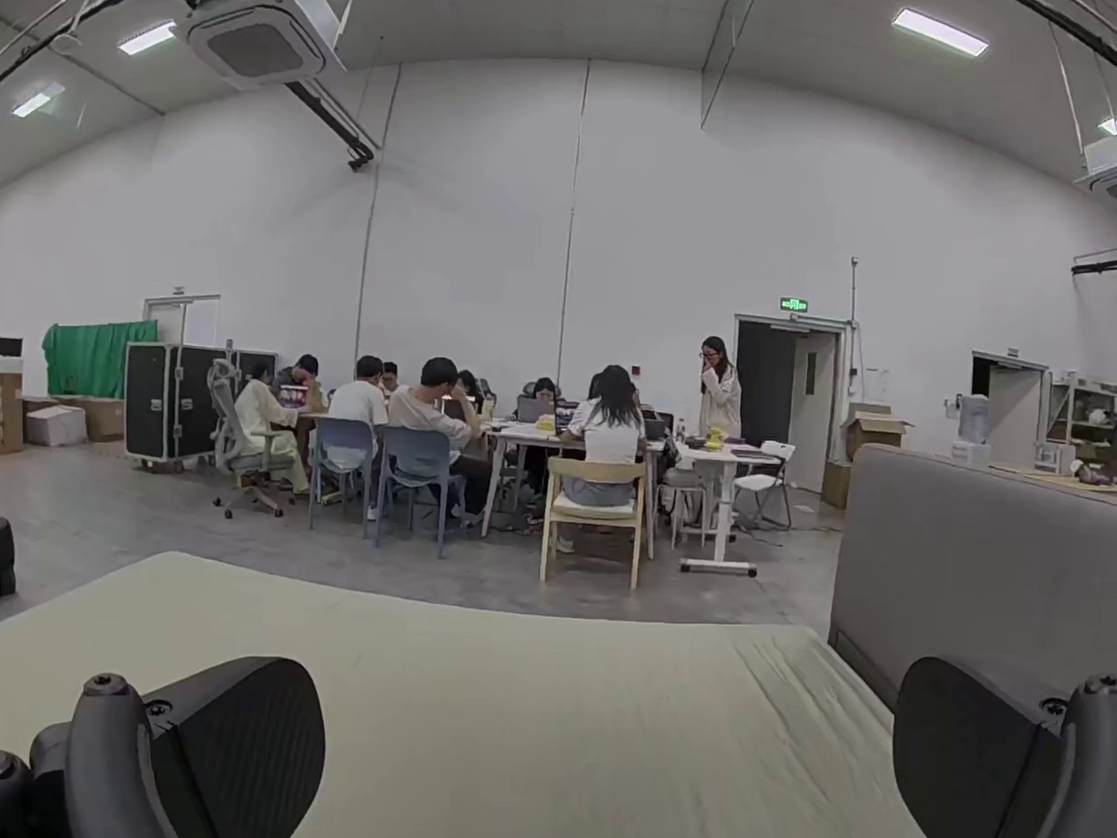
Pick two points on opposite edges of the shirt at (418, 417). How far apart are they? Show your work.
Physical size ≈ 53.9 cm
Edges: (390, 399), (464, 447)
Size in pixels = √((464 − 390)² + (447 − 399)²) = 88 px
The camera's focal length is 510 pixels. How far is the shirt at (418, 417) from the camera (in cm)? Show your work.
Depth = focal length × physical size / size in pixels = 510 × 53.9 / 88 = 312.4 cm
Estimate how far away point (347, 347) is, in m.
5.834
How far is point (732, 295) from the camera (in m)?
5.951
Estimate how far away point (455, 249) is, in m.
5.804
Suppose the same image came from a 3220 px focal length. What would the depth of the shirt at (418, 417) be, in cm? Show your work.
Depth = focal length × physical size / size in pixels = 3220 × 53.9 / 88 = 1972.2 cm
